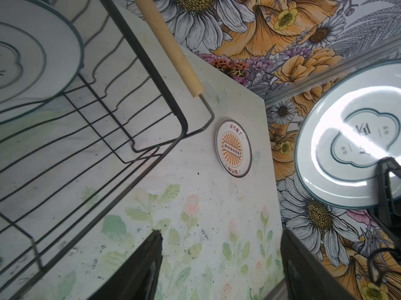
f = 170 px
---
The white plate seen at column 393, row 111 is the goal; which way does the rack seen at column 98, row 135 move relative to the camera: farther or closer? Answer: closer
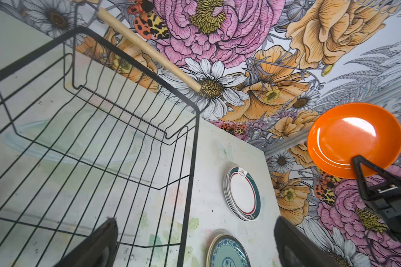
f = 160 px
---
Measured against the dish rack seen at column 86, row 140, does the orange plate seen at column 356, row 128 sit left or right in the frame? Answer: right
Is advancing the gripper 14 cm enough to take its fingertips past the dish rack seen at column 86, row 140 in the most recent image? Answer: no
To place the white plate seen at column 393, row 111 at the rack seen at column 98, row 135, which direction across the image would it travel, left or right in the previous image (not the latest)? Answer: left
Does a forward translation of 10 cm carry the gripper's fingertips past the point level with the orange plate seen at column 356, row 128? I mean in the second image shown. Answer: no
